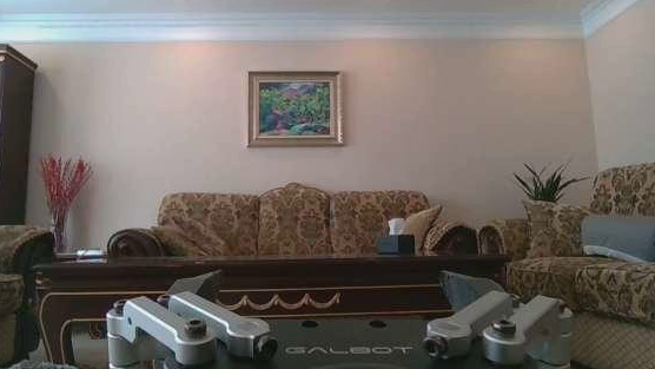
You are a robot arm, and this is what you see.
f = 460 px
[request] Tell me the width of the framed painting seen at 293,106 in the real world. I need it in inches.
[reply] 30.3
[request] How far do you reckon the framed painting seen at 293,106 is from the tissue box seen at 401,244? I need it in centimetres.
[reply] 215.1
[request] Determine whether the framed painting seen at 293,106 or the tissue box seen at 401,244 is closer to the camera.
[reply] tissue box
